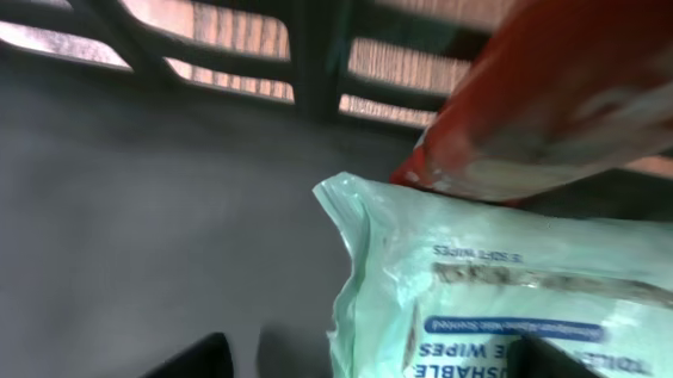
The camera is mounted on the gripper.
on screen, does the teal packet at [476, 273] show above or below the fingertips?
In the photo, the teal packet at [476, 273] is above the fingertips.
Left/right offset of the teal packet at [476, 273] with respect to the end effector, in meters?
Maybe 0.025 meters to the right.
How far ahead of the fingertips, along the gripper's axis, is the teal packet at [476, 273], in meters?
About 0.007 meters along the axis.
